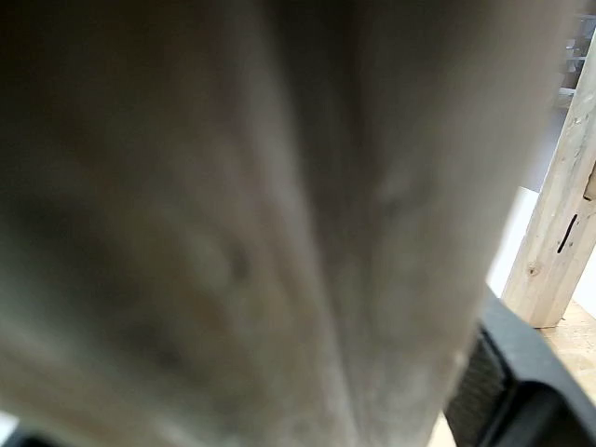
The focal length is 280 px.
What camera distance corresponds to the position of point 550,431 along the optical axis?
0.064m

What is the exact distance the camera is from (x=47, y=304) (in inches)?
3.30

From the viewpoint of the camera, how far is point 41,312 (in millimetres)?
83

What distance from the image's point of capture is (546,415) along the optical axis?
0.057m
